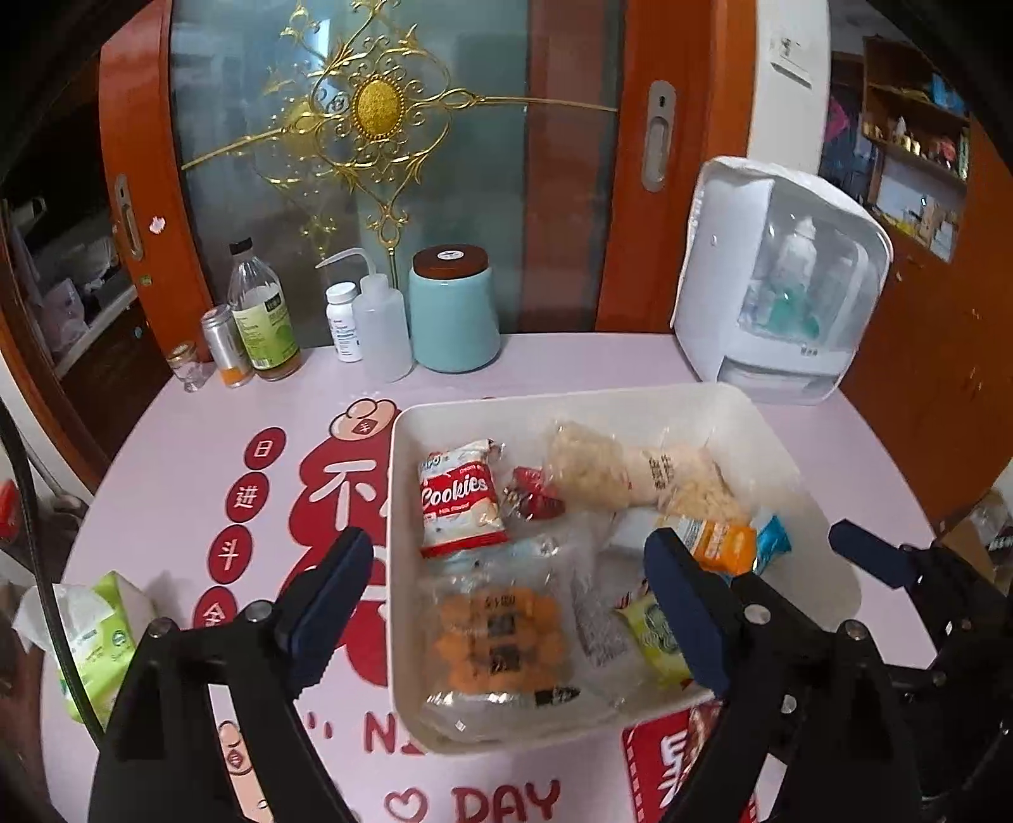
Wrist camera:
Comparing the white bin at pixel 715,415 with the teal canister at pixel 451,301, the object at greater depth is the teal canister.
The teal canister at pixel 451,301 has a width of 10 centimeters.
